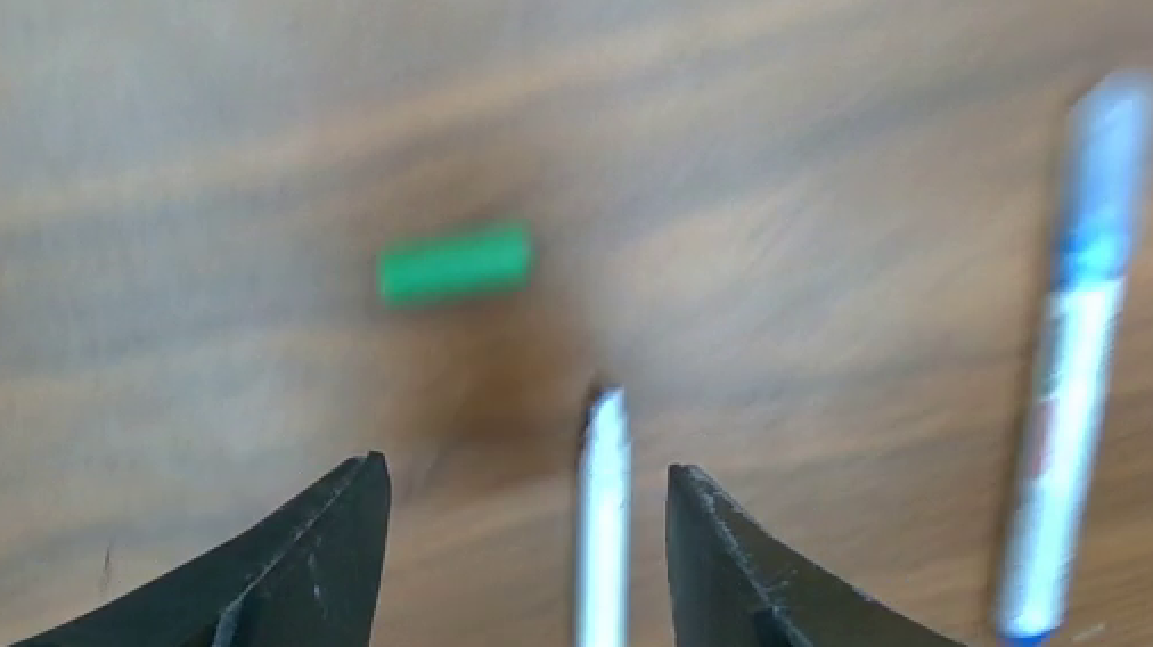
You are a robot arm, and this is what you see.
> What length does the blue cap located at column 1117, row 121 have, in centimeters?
4.6 cm
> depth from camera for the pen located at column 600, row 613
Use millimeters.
208 mm
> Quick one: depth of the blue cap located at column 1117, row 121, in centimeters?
19.7 cm
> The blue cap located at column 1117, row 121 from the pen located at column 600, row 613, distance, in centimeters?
16.2 cm
